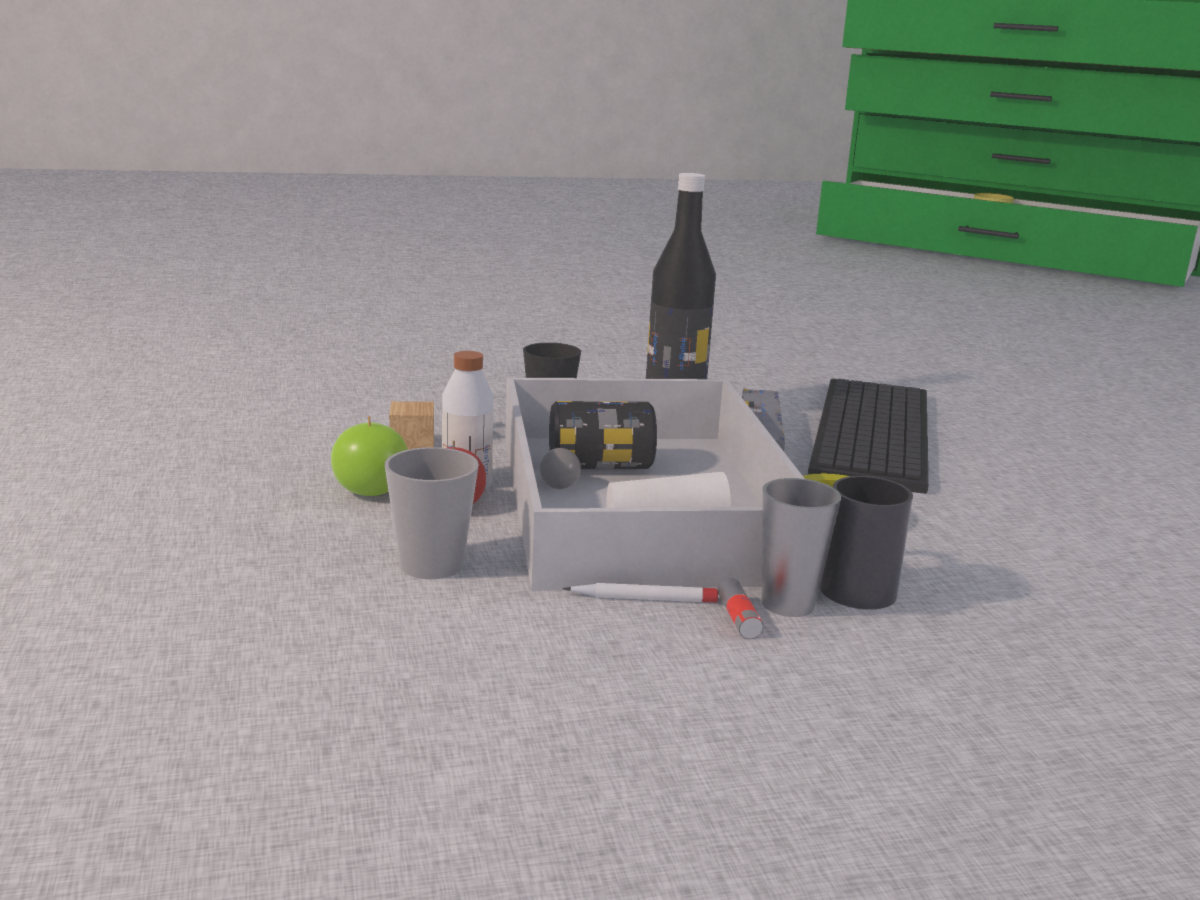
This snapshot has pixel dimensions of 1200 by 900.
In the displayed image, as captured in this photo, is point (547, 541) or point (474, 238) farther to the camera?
point (474, 238)

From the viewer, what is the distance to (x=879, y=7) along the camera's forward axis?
251.7 cm

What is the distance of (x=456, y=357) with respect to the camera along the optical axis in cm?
118.5

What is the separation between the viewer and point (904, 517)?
100.1 cm

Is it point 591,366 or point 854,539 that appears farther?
point 591,366

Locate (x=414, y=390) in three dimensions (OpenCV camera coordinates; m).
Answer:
(-0.241, -0.077, 1.526)

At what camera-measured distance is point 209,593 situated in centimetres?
98.9

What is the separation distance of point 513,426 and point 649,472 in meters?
0.161

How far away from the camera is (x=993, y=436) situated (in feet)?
4.826

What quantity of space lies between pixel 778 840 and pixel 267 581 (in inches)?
19.93

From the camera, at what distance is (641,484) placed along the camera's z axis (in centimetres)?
110.1

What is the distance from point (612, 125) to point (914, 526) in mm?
2496

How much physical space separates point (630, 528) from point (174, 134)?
2614 millimetres

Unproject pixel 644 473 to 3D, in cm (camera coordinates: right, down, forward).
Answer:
(4.9, 2.6, 128.6)

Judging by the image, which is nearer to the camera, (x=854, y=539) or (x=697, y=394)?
(x=854, y=539)

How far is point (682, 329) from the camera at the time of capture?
54.79 inches

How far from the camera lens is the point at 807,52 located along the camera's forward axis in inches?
138.60

